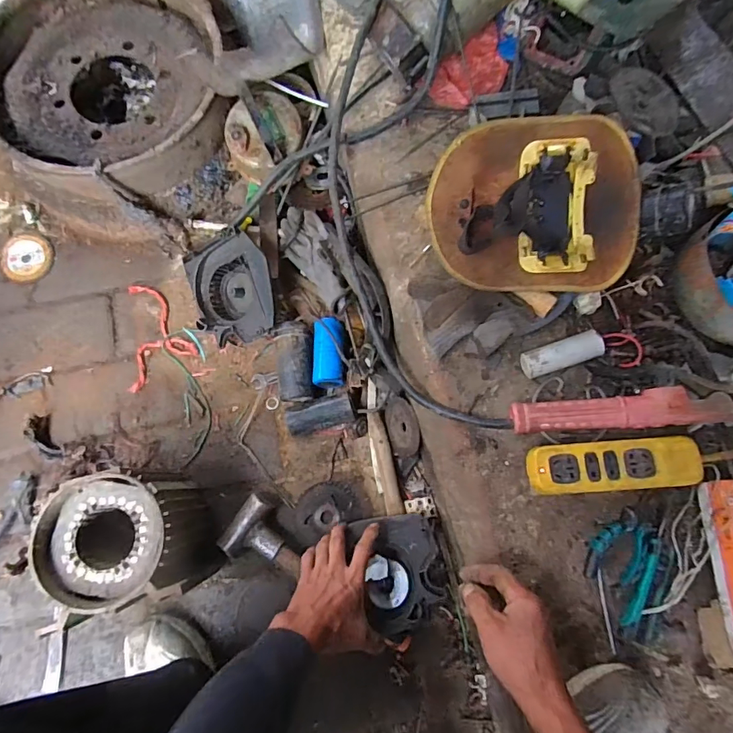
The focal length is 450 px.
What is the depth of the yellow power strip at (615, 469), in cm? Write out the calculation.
Edge pixels: (526, 472), (703, 459)
Actual size ~ 21.2 cm
Apparent size = sqrt((703 - 526)**2 + (472 - 459)**2) = 177 px
Distance = focal length * actual size / apparent size = 450 * 21.2 / 177 = 53.9 cm
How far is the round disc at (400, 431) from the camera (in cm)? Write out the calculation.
Edge pixels: (394, 397), (412, 457)
Actual size ~ 9.5 cm
Apparent size = sqrt((412 - 394)**2 + (457 - 397)**2) = 63 px
Distance = focal length * actual size / apparent size = 450 * 9.5 / 63 = 67.9 cm
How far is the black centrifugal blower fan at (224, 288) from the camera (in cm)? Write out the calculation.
Edge pixels: (217, 238), (247, 343)
Actual size ~ 17.8 cm
Apparent size = sqrt((247 - 217)**2 + (343 - 238)**2) = 109 px
Distance = focal length * actual size / apparent size = 450 * 17.8 / 109 = 73.5 cm
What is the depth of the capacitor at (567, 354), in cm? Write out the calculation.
Edge pixels: (521, 369), (604, 340)
Actual size ~ 11.1 cm
Apparent size = sqrt((604 - 521)**2 + (369 - 340)**2) = 88 px
Distance = focal length * actual size / apparent size = 450 * 11.1 / 88 = 56.8 cm
